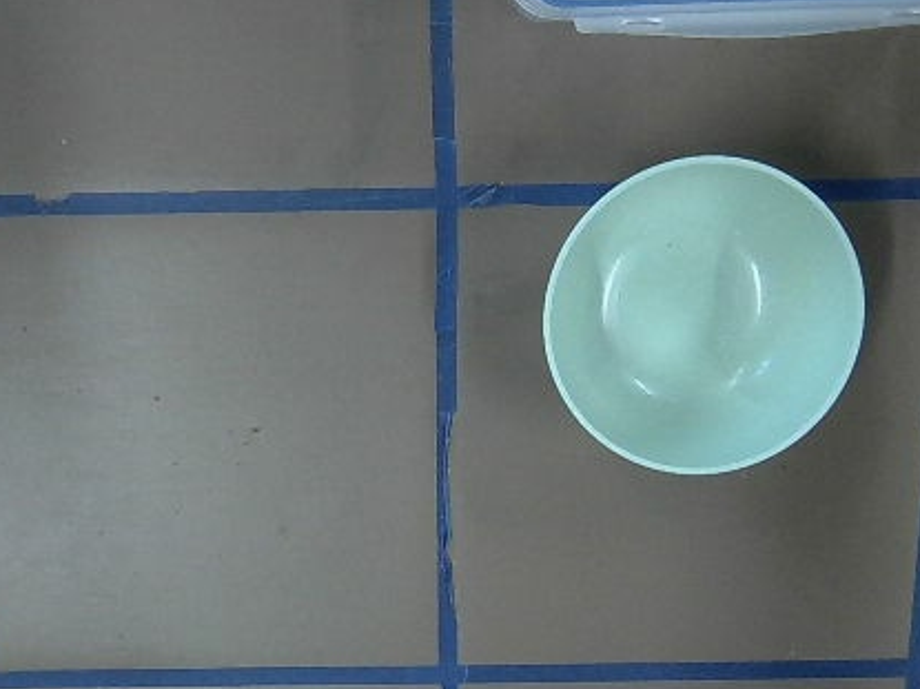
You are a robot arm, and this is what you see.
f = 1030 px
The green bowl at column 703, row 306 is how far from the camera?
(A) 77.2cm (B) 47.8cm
(B) 47.8cm

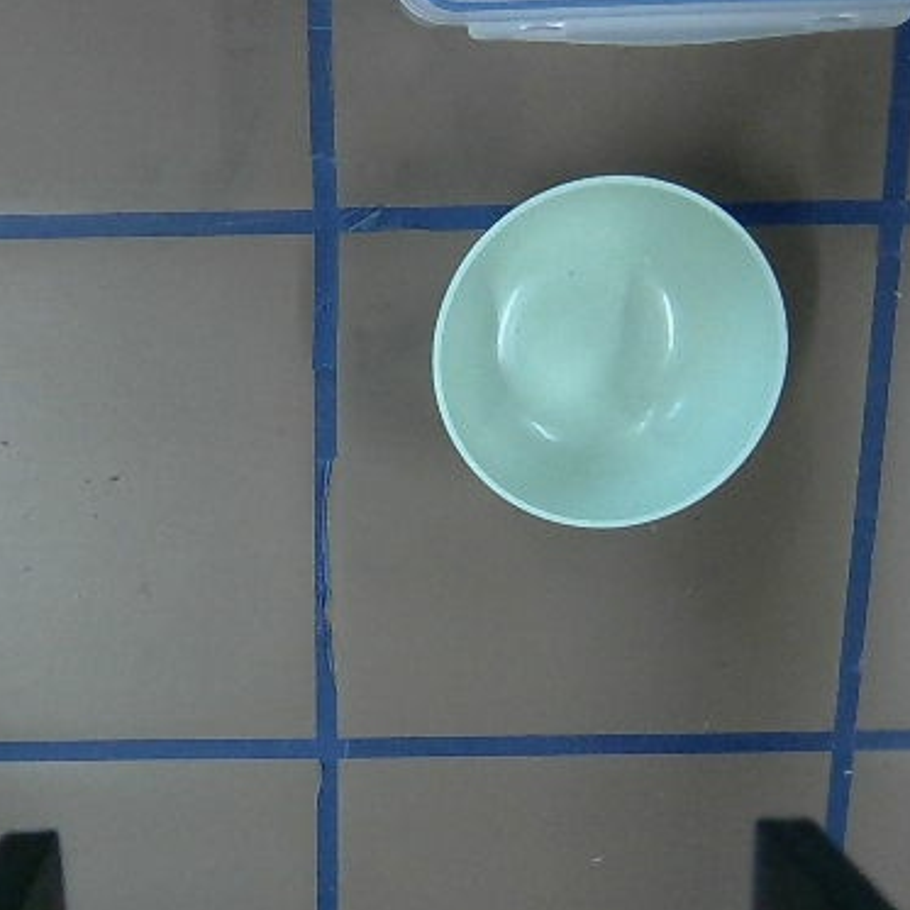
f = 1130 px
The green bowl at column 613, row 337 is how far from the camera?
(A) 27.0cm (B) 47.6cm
(B) 47.6cm

